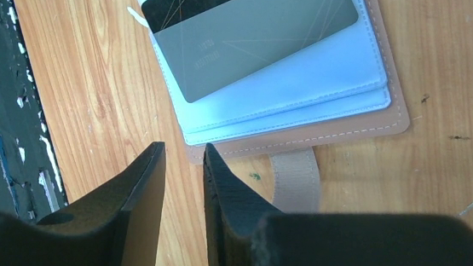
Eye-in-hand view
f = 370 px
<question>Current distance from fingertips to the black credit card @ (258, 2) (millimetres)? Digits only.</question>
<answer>68</answer>
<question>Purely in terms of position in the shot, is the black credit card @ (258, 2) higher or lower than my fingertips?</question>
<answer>higher</answer>
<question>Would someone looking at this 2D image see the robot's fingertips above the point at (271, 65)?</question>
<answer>no</answer>
